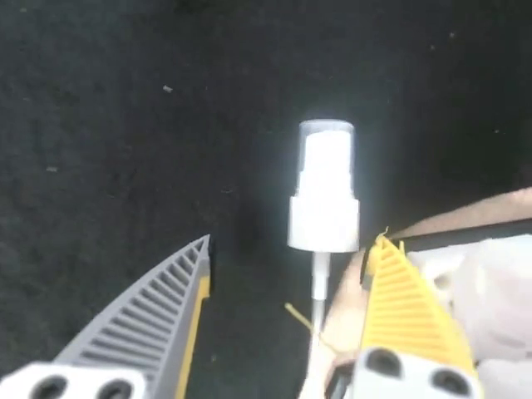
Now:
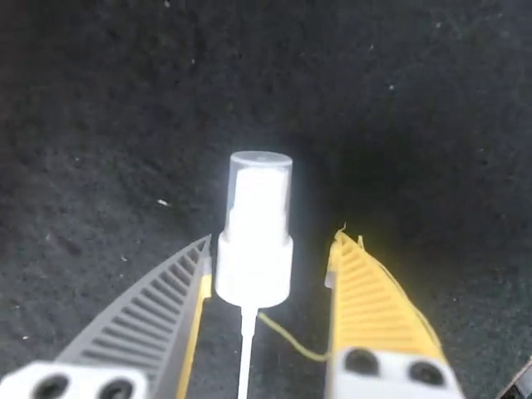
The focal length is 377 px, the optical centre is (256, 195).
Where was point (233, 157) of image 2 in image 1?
moved
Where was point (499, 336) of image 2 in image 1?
out of view
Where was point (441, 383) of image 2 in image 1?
on the gripper
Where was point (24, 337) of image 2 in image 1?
out of view
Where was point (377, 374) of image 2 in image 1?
on the gripper
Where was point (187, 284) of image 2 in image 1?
on the gripper
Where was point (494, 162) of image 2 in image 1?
out of view
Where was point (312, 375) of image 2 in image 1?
out of view
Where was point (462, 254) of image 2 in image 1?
out of view
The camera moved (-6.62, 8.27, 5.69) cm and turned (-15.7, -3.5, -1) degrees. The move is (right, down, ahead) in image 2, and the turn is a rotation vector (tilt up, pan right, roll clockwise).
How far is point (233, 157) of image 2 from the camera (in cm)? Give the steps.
Same point in image 1: it moved, so can't triangulate
Depth by eye ≈ 11.0 cm
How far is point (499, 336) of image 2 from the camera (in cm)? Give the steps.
Same point in image 1: out of view, so can't triangulate
Depth by eye ≈ 13.7 cm
